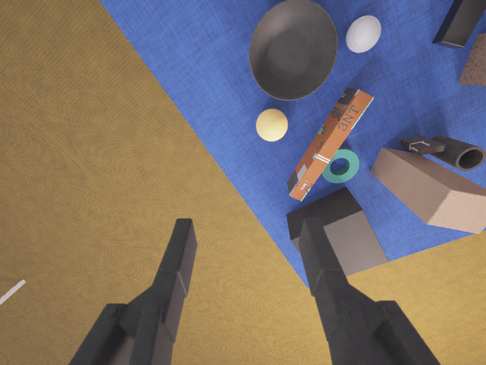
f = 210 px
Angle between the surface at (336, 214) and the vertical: 0 deg
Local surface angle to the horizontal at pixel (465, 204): 0 deg
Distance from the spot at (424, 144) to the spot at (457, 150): 3.8 centimetres
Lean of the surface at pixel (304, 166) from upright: 1 deg
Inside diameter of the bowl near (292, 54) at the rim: 10.8 centimetres
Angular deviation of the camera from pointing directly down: 27 deg
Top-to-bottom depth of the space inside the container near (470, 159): 5.7 centimetres
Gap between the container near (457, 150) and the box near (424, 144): 1.2 centimetres
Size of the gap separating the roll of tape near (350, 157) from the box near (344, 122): 0.5 centimetres
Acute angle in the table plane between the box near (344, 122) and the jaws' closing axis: 65 deg
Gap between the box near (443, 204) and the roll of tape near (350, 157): 3.2 centimetres
